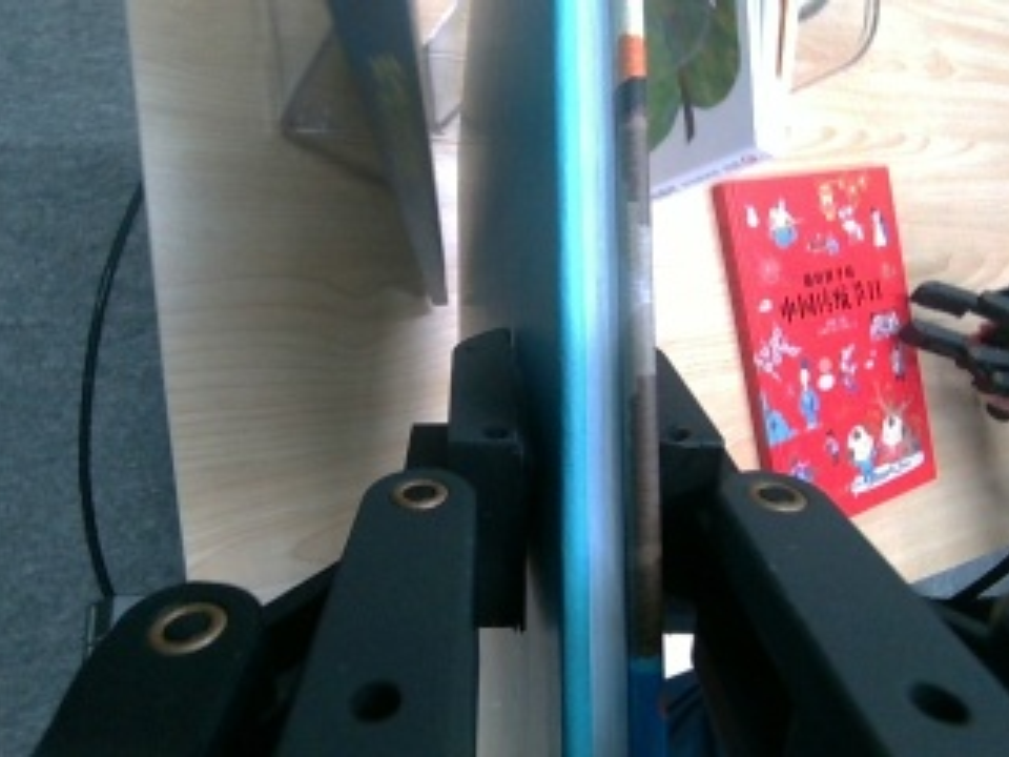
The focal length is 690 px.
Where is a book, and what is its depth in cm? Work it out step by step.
Location: (808, 228)
Edge pixels: (798, 175), (858, 513)
Apparent size = √((858 - 798)² + (513 - 175)²) = 343 px
Physical size ≈ 24.6 cm
Depth = focal length · physical size / apparent size = 690 · 24.6 / 343 = 49.5 cm
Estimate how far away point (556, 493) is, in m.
0.077
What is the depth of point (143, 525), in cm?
86.5
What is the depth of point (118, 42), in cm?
87.1
